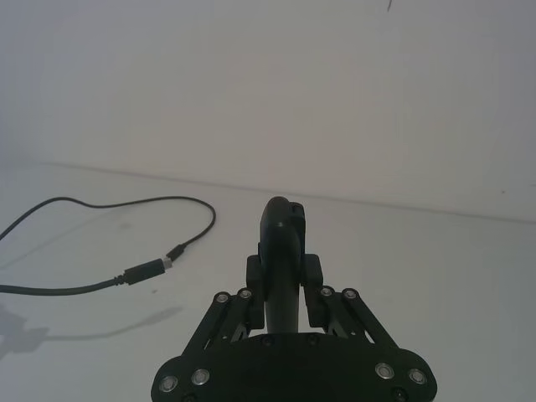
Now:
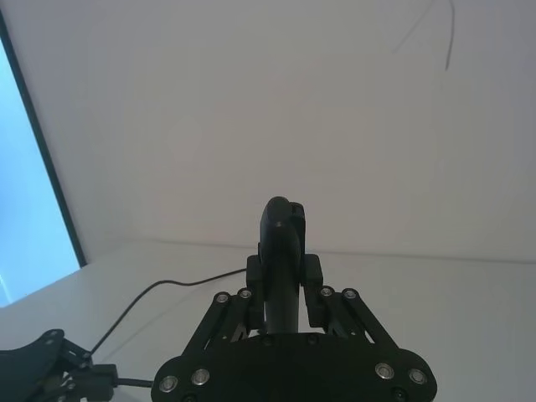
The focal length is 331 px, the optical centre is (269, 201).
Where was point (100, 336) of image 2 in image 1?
out of view
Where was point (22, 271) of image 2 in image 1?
out of view
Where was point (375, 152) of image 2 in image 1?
[311, 86]
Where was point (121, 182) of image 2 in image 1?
[15, 88]
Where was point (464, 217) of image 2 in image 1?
[384, 163]
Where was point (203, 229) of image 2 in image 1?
[119, 154]
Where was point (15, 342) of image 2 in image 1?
out of view
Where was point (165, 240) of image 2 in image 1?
[72, 163]
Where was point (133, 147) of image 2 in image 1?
[32, 45]
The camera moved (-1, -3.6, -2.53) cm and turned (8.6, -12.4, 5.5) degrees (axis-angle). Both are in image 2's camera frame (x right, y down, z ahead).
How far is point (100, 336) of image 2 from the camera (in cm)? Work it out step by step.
Same point in image 1: out of view, so can't triangulate
Estimated depth ≈ 53.8 cm
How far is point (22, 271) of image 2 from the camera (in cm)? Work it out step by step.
Same point in image 1: out of view, so can't triangulate
Estimated depth ≈ 137.6 cm
